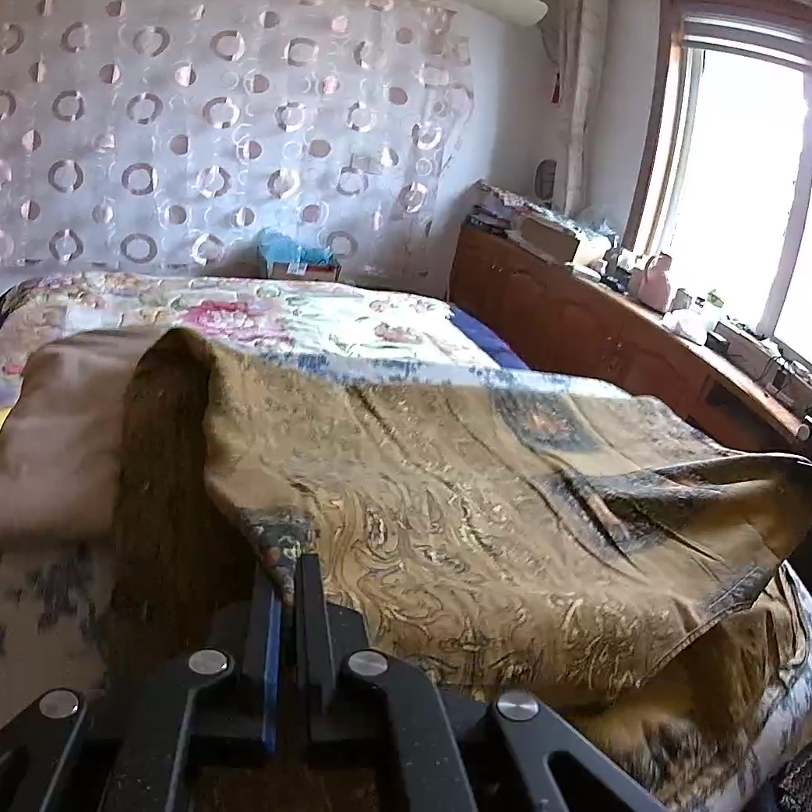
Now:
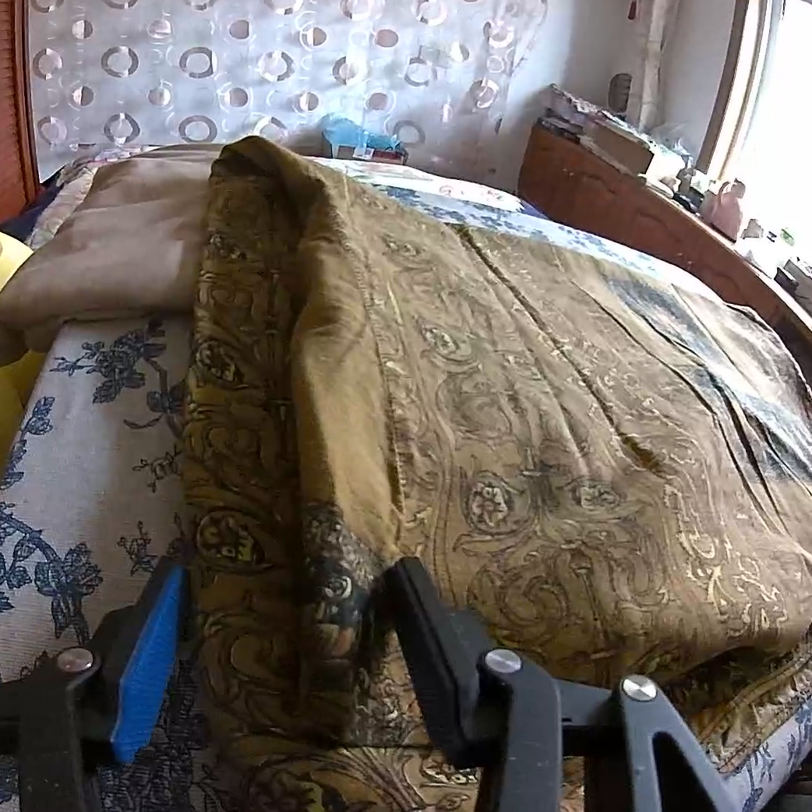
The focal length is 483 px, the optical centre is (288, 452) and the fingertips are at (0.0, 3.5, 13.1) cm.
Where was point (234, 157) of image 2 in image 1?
[153, 352]
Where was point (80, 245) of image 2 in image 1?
[15, 470]
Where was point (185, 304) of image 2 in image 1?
[106, 536]
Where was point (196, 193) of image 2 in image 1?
[115, 409]
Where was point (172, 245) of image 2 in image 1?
[93, 474]
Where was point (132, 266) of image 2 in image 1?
[59, 498]
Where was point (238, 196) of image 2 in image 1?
[149, 422]
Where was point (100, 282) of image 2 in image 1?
[33, 514]
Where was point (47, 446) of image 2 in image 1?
[6, 666]
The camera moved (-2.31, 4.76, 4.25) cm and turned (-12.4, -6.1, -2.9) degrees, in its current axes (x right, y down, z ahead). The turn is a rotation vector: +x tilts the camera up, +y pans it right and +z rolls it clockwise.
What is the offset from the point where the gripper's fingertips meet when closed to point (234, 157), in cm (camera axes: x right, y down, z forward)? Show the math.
Same point in image 1: (153, 352)
Lens distortion: too large to triangulate
Depth ≈ 23.9 cm
Right of the camera ≈ -3.1 cm
Down from the camera ≈ -17.0 cm
Offset = (right, down, depth) − fingertips = (-3.1, -17.0, 23.9) − (0.0, 3.5, 13.1) = (-3.1, -20.5, 10.8) cm
If I closed now, would that point be between the fingertips? no
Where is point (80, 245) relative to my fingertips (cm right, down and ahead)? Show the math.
Same point in image 1: (15, 470)
Lens distortion: too large to triangulate
Depth ≈ 19.2 cm
Right of the camera ≈ -9.5 cm
Down from the camera ≈ -9.5 cm
Offset = (right, down, depth) − fingertips = (-9.5, -9.5, 19.2) − (0.0, 3.5, 13.1) = (-9.5, -13.0, 6.1) cm
If I closed now, would that point be between the fingertips? no
